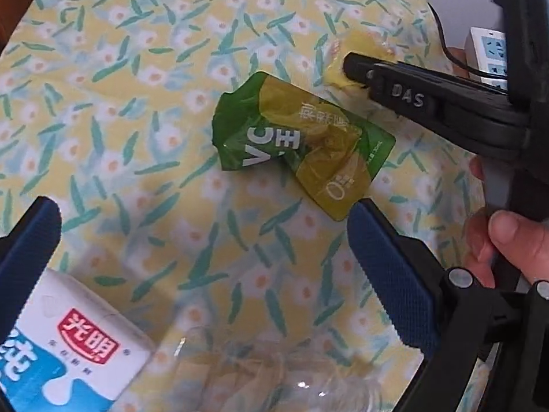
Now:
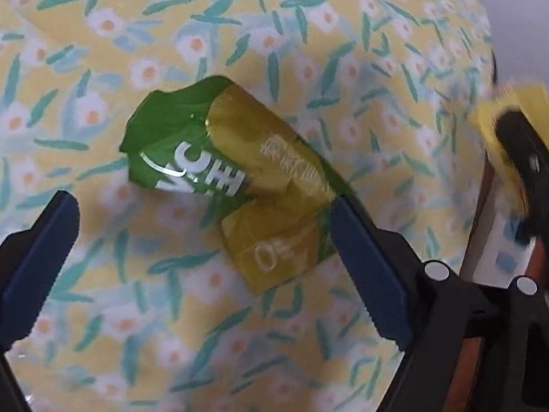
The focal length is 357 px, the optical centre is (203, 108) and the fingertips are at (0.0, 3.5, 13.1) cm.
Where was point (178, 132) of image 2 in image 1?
[243, 123]
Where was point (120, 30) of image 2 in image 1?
[166, 77]
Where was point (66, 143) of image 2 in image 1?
[161, 165]
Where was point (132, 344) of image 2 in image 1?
[271, 296]
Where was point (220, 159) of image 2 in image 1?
[279, 128]
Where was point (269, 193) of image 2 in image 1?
[319, 138]
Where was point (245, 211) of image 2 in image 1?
[308, 161]
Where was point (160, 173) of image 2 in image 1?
[244, 152]
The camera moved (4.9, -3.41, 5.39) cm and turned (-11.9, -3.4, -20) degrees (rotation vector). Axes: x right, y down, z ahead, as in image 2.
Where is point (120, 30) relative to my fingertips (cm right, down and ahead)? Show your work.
Same point in image 1: (166, 77)
Lens distortion: small
With the camera's turn undone = (166, 77) rotated by (11.9, 3.4, 20) degrees = (212, -6)
Shift in x = 212 - 120 = 92 px
Pixels from centre = 212 - 203 = 9 px
Depth = (focal length * move right - pixels from centre * move ahead) / shift = (357 * 4.9 - 9 * 5.39) / 92 = (1749.3 - 48.51) / 92 = 1700.79 / 92 = 18.5 cm
Right of the camera ~ -4.5 cm
Down from the camera ~ -4.2 cm
Offset = (right, down, depth) - fingertips = (-4.5, -4.2, 18.5) - (0.0, 3.5, 13.1) = (-4.5, -7.7, 5.4) cm
Between the fingers? no
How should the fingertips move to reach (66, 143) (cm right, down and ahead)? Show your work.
Same point in image 1: (161, 165)
Lens distortion: small
With the camera's turn undone = (161, 165) rotated by (11.9, 3.4, 20) degrees = (178, 78)
Shift in x = 178 - 66 = 112 px
Pixels from centre = 178 - 203 = -25 px
Depth = (focal length * move right - pixels from centre * move ahead) / shift = (357 * 4.9 - (-25) * 5.39) / 112 = (1749.3 - (-134.75)) / 112 = 1884.05 / 112 = 16.8 cm
Right of the camera ~ -6.8 cm
Down from the camera ~ 1.8 cm
Offset = (right, down, depth) - fingertips = (-6.8, 1.8, 16.8) - (0.0, 3.5, 13.1) = (-6.8, -1.7, 3.7) cm
Between the fingers? no
